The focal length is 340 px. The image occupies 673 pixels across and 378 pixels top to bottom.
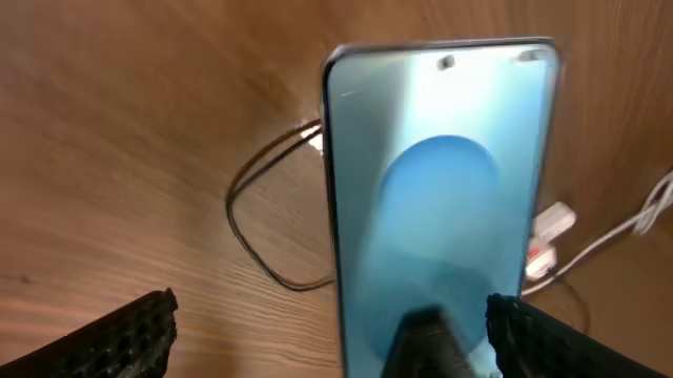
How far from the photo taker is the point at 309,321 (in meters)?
0.415

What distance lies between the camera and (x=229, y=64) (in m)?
0.181

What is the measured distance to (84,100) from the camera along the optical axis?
6.48 inches

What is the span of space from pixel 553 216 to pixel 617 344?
0.440 meters

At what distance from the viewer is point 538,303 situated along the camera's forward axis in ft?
2.577

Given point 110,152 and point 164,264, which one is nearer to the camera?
point 110,152

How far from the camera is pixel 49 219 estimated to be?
0.198m

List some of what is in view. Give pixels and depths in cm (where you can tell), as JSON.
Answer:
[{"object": "charger", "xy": [256, 259], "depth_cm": 29.5}, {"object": "phone", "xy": [436, 200]}]

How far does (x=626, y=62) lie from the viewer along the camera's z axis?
31.8cm

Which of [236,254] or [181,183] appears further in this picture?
[236,254]

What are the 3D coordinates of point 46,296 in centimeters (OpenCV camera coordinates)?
(-20.1, 7.4, 23.4)

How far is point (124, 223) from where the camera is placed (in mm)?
220

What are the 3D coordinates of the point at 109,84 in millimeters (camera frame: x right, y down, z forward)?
(-111, -51, 164)

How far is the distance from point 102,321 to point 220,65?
14.3 cm

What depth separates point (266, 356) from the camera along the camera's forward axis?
43.4 centimetres

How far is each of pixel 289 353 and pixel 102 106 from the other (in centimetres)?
39.2

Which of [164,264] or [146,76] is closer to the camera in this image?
[146,76]

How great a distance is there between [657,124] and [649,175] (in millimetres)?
160
